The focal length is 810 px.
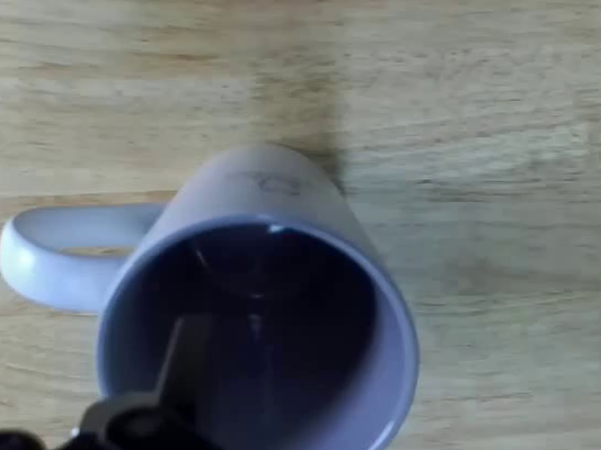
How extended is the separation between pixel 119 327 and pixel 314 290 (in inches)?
4.73

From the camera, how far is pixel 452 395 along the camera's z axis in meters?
0.359

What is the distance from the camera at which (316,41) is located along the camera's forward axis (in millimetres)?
311

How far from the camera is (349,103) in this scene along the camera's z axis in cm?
31.8

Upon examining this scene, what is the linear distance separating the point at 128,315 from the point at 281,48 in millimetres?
133

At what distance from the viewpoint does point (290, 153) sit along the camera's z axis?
30.4 centimetres

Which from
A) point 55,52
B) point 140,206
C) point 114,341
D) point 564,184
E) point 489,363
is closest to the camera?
point 114,341

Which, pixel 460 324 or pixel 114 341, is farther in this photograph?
pixel 460 324

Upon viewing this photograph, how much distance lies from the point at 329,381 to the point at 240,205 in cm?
8.3

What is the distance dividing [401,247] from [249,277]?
0.064 m

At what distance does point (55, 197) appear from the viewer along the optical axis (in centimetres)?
32.5

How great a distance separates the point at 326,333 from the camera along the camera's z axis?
290mm

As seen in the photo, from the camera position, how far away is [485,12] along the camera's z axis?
310mm

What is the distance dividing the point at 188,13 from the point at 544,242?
171 millimetres

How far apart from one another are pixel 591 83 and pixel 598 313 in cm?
9.9

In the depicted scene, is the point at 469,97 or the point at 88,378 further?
the point at 88,378

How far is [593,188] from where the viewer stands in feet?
1.089

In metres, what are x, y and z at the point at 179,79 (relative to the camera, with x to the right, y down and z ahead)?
(-0.047, -0.056, 0.313)

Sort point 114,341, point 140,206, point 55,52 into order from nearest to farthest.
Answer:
point 114,341 < point 140,206 < point 55,52

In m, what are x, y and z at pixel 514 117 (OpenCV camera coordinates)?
(0.085, -0.042, 0.322)

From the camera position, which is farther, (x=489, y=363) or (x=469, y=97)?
(x=489, y=363)

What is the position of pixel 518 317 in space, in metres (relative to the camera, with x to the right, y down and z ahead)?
(0.094, 0.040, 0.348)

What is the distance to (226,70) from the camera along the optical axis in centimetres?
31.3
